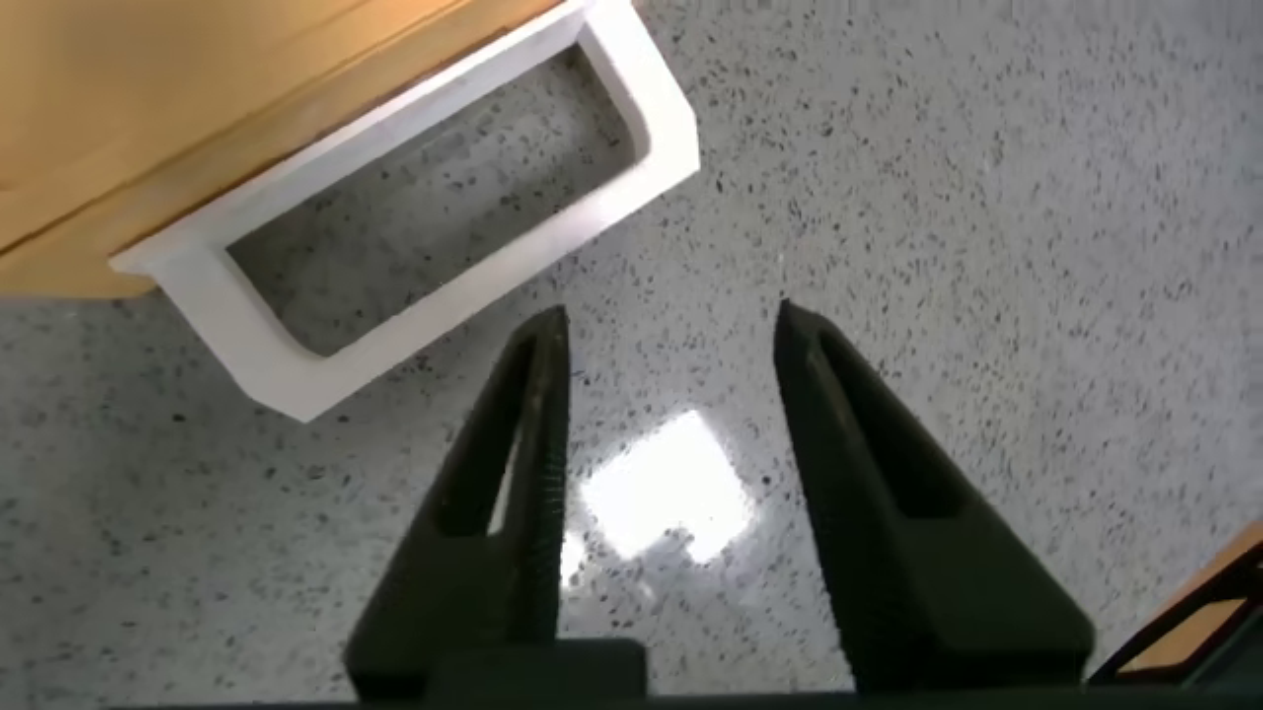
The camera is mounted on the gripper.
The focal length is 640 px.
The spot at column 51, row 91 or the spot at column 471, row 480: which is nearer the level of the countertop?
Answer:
spot at column 51, row 91
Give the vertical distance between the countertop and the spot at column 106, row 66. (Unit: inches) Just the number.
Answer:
2.9
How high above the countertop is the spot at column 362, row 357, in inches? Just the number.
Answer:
1.6
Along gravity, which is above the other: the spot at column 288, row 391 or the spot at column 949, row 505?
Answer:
spot at column 949, row 505
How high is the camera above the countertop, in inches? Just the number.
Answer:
8.7
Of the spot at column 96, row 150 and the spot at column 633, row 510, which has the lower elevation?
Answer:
spot at column 633, row 510
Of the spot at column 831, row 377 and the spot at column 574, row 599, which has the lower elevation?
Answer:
spot at column 574, row 599
